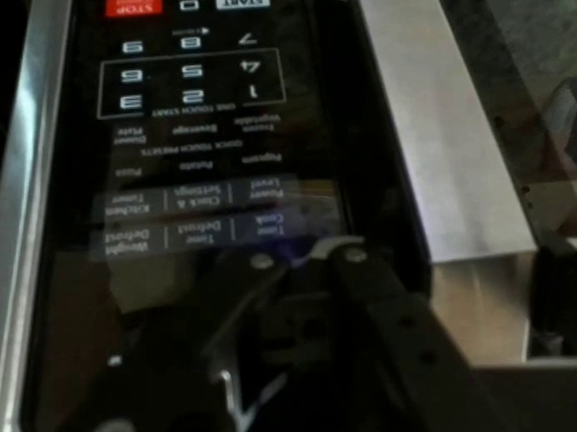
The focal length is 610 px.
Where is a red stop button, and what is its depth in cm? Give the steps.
Location: (138, 5)
Edge pixels: (106, 7), (162, 4)
Size in the image = √((162 - 106)² + (7 - 4)²) = 56 px
Real size ≈ 1.9 cm
Depth = focal length × real size / size in the image = 610 × 1.9 / 56 = 20.7 cm
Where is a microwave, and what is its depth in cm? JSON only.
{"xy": [442, 72], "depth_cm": 15.6}
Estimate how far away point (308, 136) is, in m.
0.190
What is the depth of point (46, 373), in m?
0.143
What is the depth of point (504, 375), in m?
0.092
